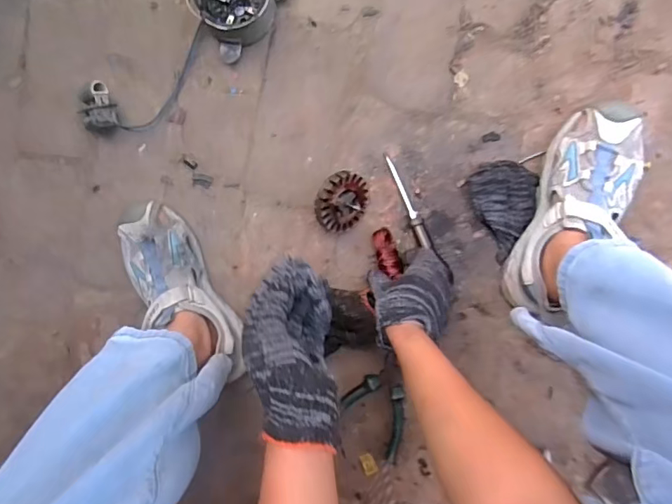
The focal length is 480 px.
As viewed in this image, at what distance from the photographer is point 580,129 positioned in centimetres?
60.6

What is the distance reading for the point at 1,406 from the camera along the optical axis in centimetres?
67.1

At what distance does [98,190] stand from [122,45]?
21.1 centimetres

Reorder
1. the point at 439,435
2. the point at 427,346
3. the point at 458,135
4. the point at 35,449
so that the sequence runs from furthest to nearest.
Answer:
the point at 458,135, the point at 427,346, the point at 439,435, the point at 35,449

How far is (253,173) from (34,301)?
1.241 feet

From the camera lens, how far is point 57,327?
26.41 inches

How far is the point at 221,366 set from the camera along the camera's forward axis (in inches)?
21.06

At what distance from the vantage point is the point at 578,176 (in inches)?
22.97

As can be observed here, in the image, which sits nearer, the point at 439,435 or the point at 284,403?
the point at 284,403

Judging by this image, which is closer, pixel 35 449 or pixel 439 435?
pixel 35 449

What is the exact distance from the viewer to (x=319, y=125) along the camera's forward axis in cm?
66.0

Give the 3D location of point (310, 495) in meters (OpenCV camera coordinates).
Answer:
(-0.021, 0.181, 0.356)

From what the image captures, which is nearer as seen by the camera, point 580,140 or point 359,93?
point 580,140

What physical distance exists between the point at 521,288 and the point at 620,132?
0.210m

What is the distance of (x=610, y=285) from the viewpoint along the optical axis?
461mm

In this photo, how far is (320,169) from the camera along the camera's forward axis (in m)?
0.660

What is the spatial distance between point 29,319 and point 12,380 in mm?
99

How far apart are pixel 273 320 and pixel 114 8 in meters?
0.544

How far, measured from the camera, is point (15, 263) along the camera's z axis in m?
0.669

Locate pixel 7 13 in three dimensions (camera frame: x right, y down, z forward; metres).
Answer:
(-0.473, -0.344, 0.644)

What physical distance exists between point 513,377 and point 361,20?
52.0 centimetres

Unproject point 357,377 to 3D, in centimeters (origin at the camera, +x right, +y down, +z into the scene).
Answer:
(2.7, 17.1, 66.1)

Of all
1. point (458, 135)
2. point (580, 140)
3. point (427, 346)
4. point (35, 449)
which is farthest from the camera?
point (458, 135)
